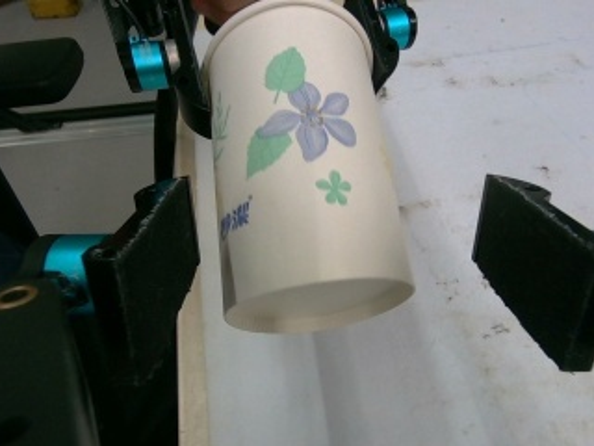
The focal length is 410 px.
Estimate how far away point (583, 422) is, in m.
0.192
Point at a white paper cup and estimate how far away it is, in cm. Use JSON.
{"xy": [316, 270], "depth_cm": 9.3}
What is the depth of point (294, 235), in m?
0.096
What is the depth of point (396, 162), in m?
0.312
